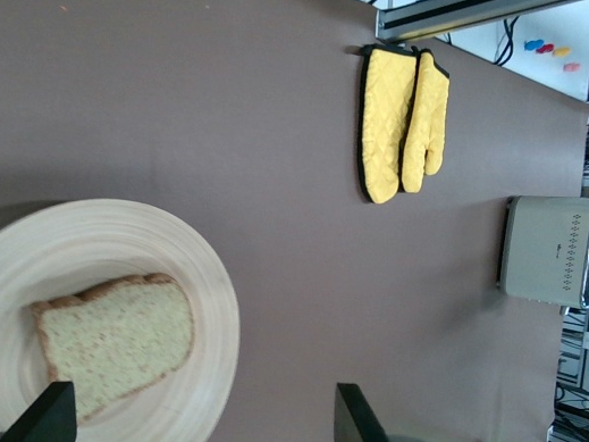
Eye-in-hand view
Q1. Want the toast closer to the image centre? Push it from which side, left or right?
[A] right [B] left
A1. [B] left

Q2. If a hook dragged the toast horizontally until it reached the nearer side edge of the picture, would it move right or left?
[A] left [B] right
A2. [A] left

